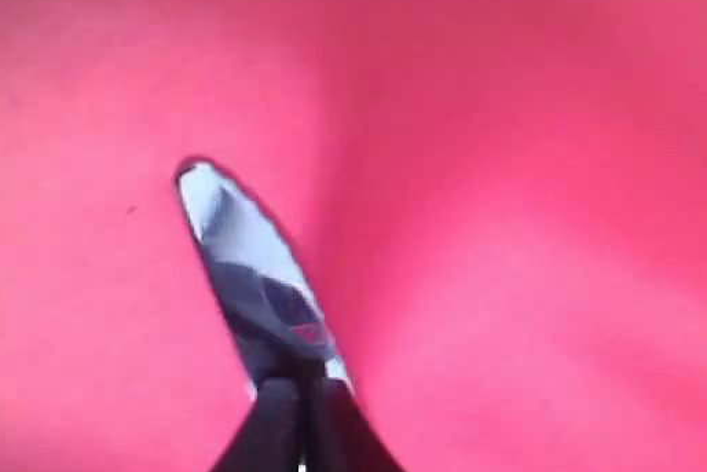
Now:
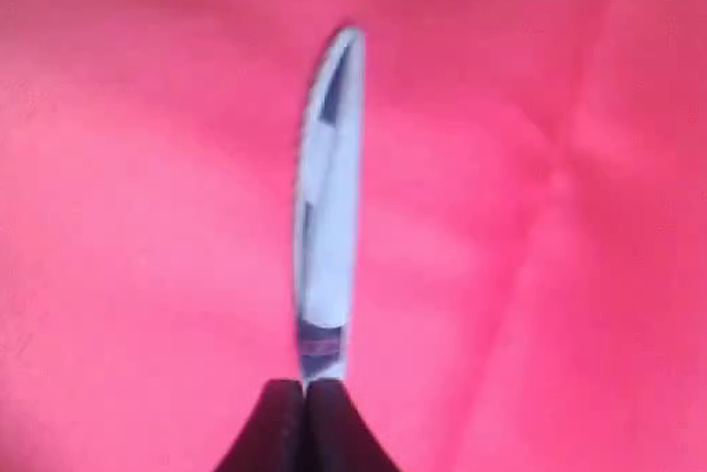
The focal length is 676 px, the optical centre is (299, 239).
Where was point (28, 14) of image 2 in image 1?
[358, 14]
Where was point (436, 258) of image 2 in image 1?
out of view
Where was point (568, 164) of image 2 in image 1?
out of view
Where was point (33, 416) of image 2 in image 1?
out of view
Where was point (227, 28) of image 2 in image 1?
[579, 57]
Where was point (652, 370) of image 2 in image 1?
out of view
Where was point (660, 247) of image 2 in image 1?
out of view
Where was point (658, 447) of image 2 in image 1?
out of view
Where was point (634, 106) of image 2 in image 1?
out of view
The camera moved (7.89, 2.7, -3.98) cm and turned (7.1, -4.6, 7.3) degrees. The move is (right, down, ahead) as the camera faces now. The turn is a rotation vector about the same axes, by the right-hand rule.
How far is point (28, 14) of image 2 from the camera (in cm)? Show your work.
Match in image 1: (358, 14)
Lens distortion: small
With the camera's turn undone = (358, 14) rotated by (-7.1, 4.6, -7.3) degrees = (387, 93)
Shift in x = 387 - 28 = 359 px
Pixels from centre = 387 - 299 = 88 px
Depth = (focal length * move right - pixels from centre * move ahead) / shift = (676 * 7.89 - 88 * (-3.98)) / 359 = (5333.64 - (-350.24)) / 359 = 5683.88 / 359 = 15.8 cm
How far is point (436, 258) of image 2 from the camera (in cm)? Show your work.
Match in image 1: out of view, so can't triangulate
Depth by eye: about 18.7 cm
